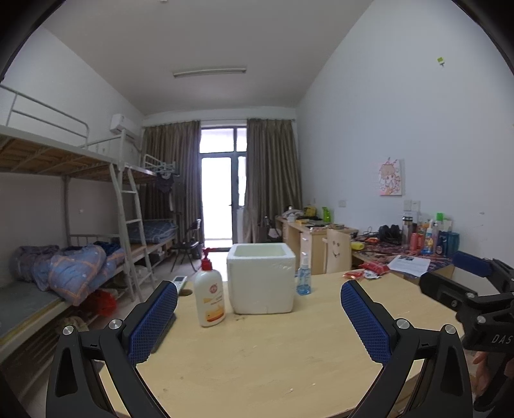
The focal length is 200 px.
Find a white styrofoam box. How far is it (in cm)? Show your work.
Location: (261, 270)
Endpoints: (228, 279), (294, 277)
Size in the image = sqrt((294 - 228)^2 + (279 - 277)^2) = 66 px
True size ≈ 16.5 cm
Distance = focal length * true size / size in the image = 200 * 16.5 / 66 = 50.0 cm
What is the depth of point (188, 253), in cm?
294.1
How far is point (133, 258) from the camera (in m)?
1.780
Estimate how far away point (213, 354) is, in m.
0.324
